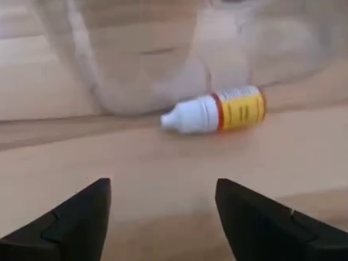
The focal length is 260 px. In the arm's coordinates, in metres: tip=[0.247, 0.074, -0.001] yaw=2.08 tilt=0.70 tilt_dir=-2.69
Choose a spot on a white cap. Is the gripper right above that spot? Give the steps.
White cap: at (215, 112)
Going straight down, the gripper lands at: (161, 198)
Error right in the picture ≈ 0.024 m
Error up in the picture ≈ 0.035 m
Picture right, in the arm's axes = (cos(yaw), sin(yaw)) = (cos(2.08), sin(2.08)) = (-0.487, 0.873)
Picture up, in the arm's axes = (-sin(yaw), cos(yaw)) = (-0.873, -0.487)
Move = error right * picture right + error up * picture up = 0.024 * (-0.487, 0.873) + 0.035 * (-0.873, -0.487) = (-0.042, 0.004) m
New position = tip + move = (0.247, 0.074) + (-0.042, 0.004) = (0.205, 0.078) m
Distance to move = sqrt((-0.042)^2 + 0.004^2) = 0.042 m
Lined up (within 0.02 m)? 0.042 >= 0.02, so no
